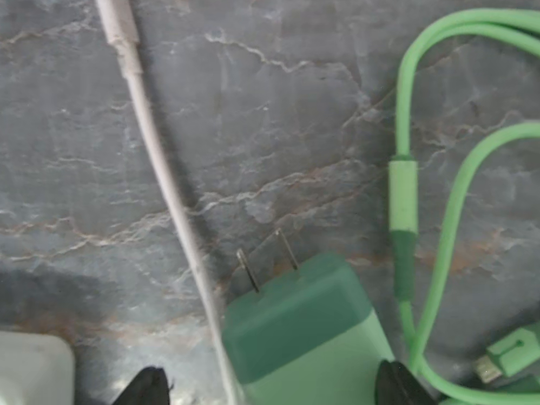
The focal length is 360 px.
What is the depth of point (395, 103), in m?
0.12
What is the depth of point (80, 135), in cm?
12.5
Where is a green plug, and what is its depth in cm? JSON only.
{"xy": [308, 358], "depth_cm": 9.8}
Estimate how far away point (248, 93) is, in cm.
12.2
